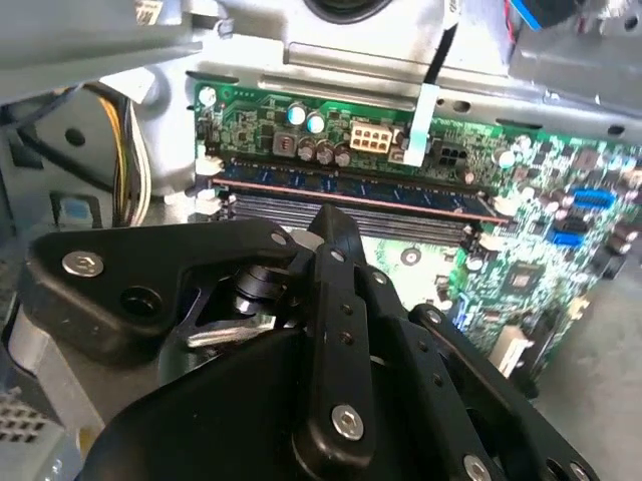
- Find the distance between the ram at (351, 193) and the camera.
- 179 mm.
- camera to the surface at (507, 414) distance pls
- It's about 89 mm away.
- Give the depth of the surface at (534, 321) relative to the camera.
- It's about 258 mm away.
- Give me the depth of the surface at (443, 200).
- Roughly 189 mm from the viewpoint.
